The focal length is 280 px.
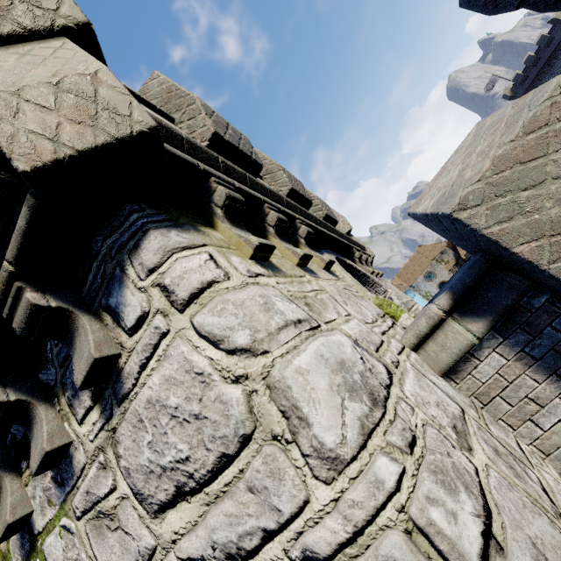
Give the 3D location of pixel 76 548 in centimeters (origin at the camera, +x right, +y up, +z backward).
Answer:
(-163, -214, -224)

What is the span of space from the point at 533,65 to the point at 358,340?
227ft

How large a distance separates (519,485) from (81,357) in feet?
9.96

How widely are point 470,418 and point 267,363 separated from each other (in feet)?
6.52

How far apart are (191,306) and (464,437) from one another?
2053 mm

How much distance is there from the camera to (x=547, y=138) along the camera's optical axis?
2.25 metres

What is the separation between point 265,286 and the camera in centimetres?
213

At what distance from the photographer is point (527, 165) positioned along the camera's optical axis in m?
2.31

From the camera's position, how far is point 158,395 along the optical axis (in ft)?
6.00

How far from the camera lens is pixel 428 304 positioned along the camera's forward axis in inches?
155

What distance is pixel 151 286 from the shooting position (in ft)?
6.23

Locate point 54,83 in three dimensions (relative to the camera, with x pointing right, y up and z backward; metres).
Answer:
(-1.52, 1.33, -1.89)

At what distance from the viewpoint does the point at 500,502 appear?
148 cm

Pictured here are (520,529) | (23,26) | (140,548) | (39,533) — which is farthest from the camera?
(39,533)

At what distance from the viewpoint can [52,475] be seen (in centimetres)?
242

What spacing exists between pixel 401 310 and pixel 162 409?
3.50 meters

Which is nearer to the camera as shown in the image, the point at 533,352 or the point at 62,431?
the point at 62,431

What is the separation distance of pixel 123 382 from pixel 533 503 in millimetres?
2741

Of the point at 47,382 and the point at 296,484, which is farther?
the point at 47,382

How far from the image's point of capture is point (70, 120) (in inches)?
71.4

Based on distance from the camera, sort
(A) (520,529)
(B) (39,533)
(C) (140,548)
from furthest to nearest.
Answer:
(B) (39,533)
(C) (140,548)
(A) (520,529)

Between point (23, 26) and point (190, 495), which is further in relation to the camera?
point (23, 26)

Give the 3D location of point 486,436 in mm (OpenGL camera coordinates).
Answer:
(1640, -1243, -2229)
